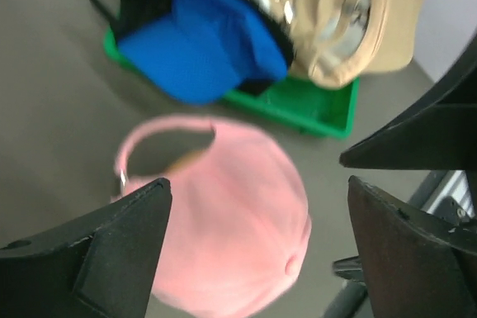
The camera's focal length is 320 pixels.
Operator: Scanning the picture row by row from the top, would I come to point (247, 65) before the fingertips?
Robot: yes
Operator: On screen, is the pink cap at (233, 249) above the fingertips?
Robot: no
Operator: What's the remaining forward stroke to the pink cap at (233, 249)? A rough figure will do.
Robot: 0.01 meters
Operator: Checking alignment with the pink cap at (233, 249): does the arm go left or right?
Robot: left
